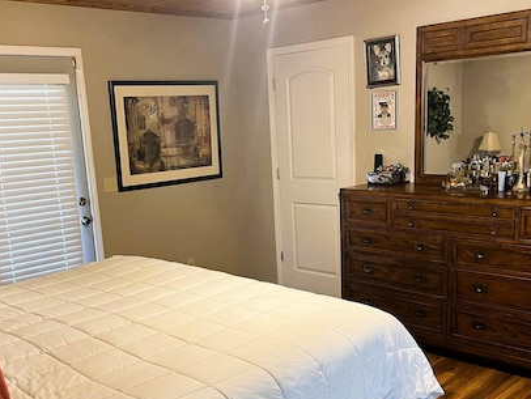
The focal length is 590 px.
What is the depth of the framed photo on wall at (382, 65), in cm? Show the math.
Endpoints: (382, 36), (382, 87)
True size ≈ 36.6 cm
Size in pixels = 87 - 36 = 51 px
Distance = focal length × true size / size in pixels = 590 × 36.6 / 51 = 423.4 cm
